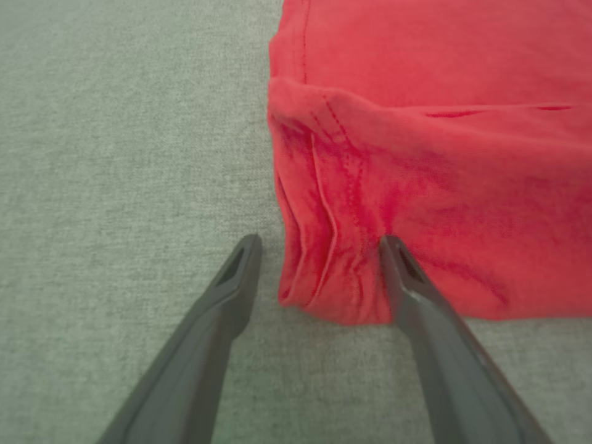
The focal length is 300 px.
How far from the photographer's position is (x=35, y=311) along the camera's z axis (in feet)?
0.328

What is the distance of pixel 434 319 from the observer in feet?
0.235

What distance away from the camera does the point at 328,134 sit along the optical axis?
0.108 m

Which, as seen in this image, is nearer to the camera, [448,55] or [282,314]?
[282,314]

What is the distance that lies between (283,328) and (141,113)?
0.112m

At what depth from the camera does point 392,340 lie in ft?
0.287

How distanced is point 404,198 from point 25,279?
0.449 feet

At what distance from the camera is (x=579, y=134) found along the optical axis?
0.350ft

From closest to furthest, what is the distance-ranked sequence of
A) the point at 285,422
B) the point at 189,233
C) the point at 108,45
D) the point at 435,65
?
the point at 285,422 → the point at 189,233 → the point at 435,65 → the point at 108,45

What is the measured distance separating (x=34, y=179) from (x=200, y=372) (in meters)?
0.118

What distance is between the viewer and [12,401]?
0.292ft

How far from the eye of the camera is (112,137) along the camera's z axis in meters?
0.130

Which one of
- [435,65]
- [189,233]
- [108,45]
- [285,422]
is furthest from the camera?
[108,45]

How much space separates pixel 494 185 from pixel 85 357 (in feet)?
0.480

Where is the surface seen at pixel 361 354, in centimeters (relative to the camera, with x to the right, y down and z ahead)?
(2.0, 4.0, 8.7)

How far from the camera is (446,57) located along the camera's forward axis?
0.132 metres

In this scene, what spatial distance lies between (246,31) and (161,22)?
0.176 ft

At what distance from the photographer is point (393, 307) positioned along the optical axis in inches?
3.44

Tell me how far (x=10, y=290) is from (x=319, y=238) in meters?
0.110

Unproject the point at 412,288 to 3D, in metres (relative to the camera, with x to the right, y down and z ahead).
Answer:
(0.032, 0.018, 0.079)

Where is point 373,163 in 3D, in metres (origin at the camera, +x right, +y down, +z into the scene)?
(0.028, -0.021, 0.107)

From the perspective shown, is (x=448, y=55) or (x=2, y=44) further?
(x=2, y=44)

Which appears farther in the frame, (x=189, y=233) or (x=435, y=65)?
(x=435, y=65)
